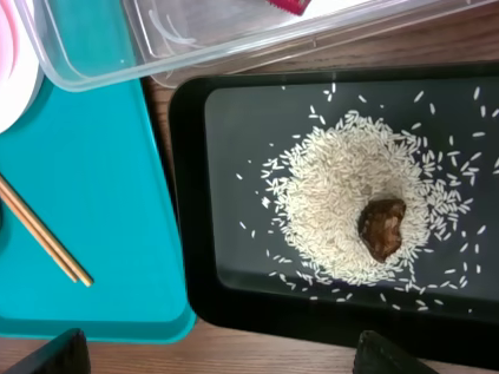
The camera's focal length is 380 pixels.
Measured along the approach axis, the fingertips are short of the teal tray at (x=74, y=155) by 10.1 inches.
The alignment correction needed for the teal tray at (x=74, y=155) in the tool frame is 5.1 inches to the left and 0.9 inches down.
